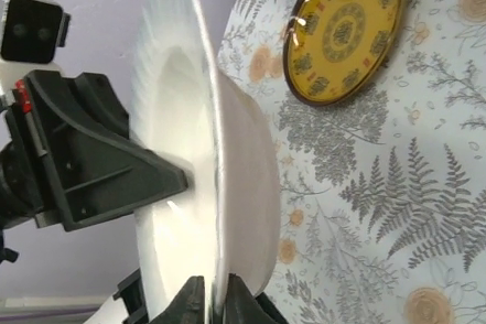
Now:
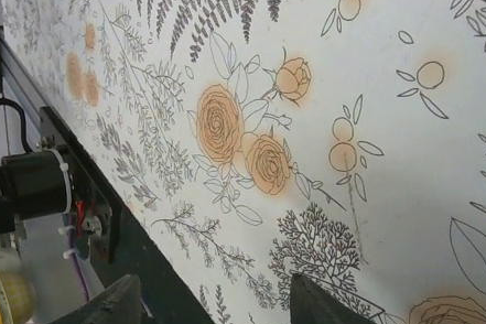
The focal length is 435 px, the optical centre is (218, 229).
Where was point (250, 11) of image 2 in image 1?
[472, 256]
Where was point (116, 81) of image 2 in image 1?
[319, 254]
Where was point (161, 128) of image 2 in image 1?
[364, 299]
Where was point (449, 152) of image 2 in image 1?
out of view
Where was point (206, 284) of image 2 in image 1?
out of view
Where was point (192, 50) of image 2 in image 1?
[411, 260]
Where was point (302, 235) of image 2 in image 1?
out of view
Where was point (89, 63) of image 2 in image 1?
[290, 234]
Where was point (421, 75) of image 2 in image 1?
out of view
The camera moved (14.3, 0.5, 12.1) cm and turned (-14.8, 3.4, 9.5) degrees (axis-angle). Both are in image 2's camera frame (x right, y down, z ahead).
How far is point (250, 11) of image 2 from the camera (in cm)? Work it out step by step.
Same point in image 1: (472, 256)
Lens distortion: small
Corrected for the turn = (472, 256) rotated by (14.8, -3.4, -9.5) degrees = (437, 103)
Disparity in x = 437 - 250 = 187 px
Pixels from centre = 437 - 218 = 219 px
Depth = (focal length * move right - pixels from centre * move ahead) / disparity = (435 * 14.3 - 219 * 12.1) / 187 = (6220.5 - 2649.9) / 187 = 3570.6 / 187 = 19.1 cm
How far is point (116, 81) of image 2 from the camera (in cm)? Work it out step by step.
Same point in image 1: (319, 254)
Lens distortion: small
Corrected for the turn = (319, 254) rotated by (14.8, -3.4, -9.5) degrees = (287, 126)
Disparity in x = 287 - 116 = 171 px
Pixels from centre = 287 - 218 = 69 px
Depth = (focal length * move right - pixels from centre * move ahead) / disparity = (435 * 14.3 - 69 * 12.1) / 171 = (6220.5 - 834.9) / 171 = 5385.6 / 171 = 31.5 cm
